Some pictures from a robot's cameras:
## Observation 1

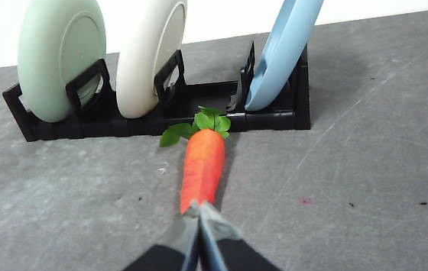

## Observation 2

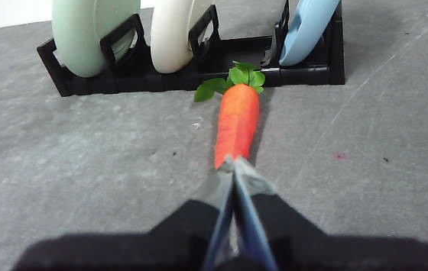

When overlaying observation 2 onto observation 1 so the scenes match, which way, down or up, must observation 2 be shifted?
Down

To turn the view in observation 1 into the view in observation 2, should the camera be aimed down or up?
Down

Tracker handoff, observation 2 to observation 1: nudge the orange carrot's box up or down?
Down

